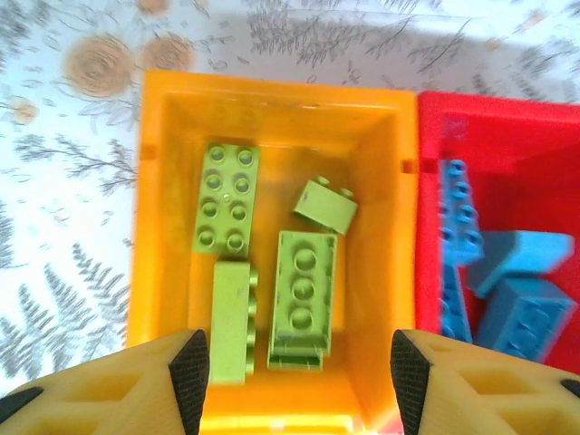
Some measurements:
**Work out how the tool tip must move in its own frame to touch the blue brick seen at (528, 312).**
It's 131mm right, 62mm down and 85mm forward in the gripper's frame.

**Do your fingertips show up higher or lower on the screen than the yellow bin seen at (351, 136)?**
The fingertips are lower in the image.

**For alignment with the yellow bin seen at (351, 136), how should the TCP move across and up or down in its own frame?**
Aligning the claw with the yellow bin seen at (351, 136) in gripper coordinates takes 30mm right and 27mm up.

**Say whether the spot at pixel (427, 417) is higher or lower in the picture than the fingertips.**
The spot at pixel (427, 417) is lower in the picture.

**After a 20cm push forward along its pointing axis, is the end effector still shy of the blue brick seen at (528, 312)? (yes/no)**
no

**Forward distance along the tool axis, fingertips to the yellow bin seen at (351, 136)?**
About 127mm, forward only.

